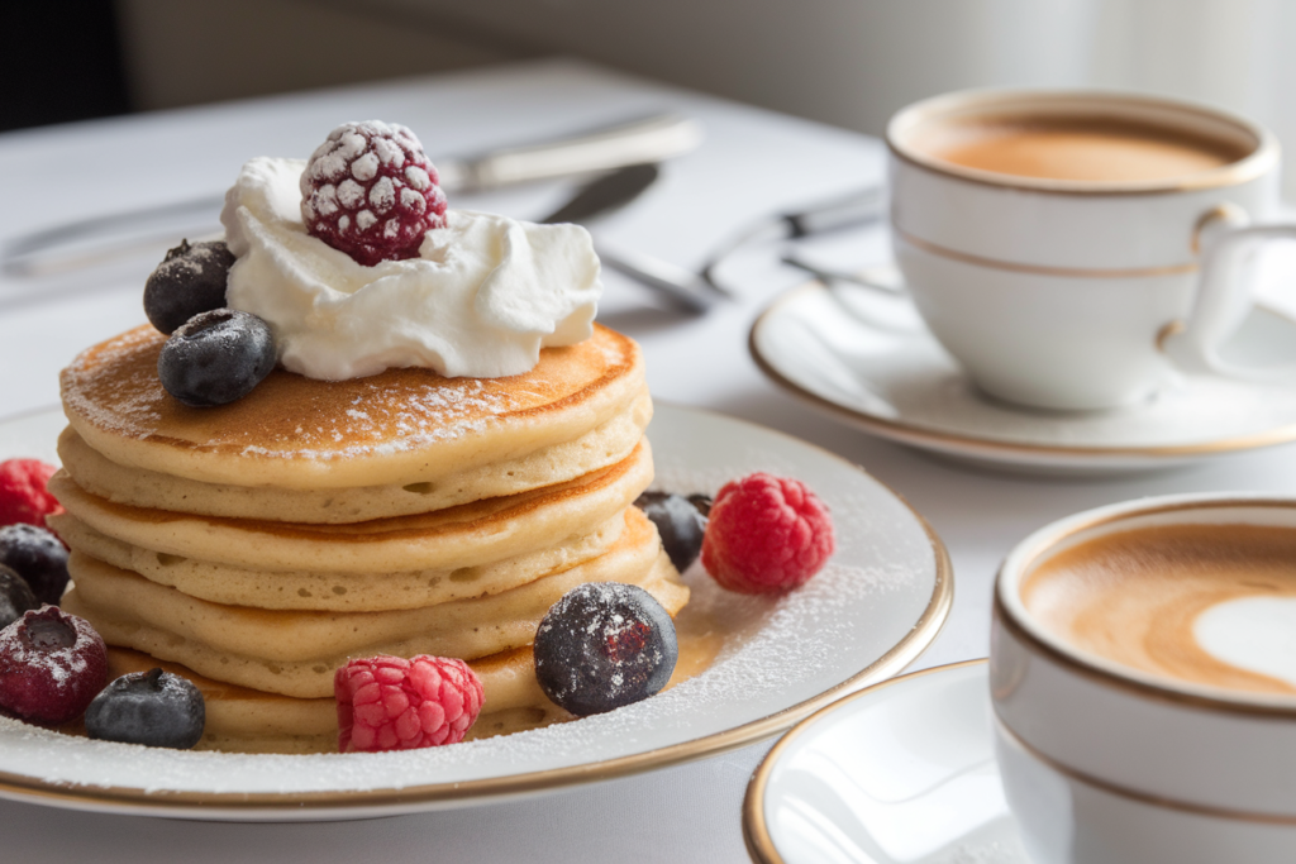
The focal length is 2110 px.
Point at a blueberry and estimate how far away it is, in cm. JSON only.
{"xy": [604, 648], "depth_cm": 31.0}
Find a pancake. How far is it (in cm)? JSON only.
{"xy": [332, 634], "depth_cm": 31.8}
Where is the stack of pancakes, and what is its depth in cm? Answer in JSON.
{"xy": [349, 524], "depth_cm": 31.8}
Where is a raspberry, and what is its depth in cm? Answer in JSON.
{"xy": [372, 192], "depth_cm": 33.7}
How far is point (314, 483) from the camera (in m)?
0.308
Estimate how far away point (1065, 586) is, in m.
0.267
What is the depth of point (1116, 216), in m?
0.396
